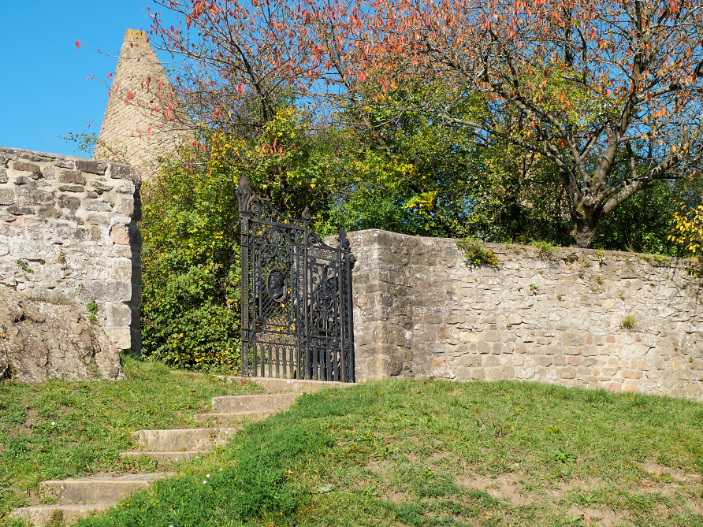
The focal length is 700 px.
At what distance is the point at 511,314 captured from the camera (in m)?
9.65

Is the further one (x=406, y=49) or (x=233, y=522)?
(x=406, y=49)

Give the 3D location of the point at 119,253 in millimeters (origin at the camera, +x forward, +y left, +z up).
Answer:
(8025, 2679, 118)

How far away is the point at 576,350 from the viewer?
9899 millimetres

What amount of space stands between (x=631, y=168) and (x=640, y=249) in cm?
148

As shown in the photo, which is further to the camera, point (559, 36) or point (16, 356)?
point (559, 36)

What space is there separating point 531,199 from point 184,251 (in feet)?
21.4

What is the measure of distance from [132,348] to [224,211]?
5.16 metres

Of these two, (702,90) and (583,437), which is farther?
(702,90)

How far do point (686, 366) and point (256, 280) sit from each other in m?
6.53

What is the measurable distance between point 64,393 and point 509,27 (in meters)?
8.50

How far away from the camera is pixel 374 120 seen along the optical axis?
1329 cm

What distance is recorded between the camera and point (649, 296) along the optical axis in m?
10.4

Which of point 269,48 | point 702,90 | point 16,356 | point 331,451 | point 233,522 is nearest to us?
point 233,522

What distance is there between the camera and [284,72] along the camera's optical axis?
1320cm

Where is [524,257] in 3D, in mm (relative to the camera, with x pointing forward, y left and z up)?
(9845, -2418, 87)

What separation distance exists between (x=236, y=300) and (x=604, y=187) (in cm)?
661

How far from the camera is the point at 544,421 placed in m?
6.09

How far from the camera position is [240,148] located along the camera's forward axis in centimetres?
1278

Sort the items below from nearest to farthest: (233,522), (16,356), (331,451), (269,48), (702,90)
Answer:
(233,522)
(331,451)
(16,356)
(702,90)
(269,48)

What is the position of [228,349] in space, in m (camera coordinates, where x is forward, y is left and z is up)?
(12.03, 2.13, -1.48)

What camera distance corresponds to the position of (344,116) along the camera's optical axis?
13.5 m

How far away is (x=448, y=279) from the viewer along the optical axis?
9.41m
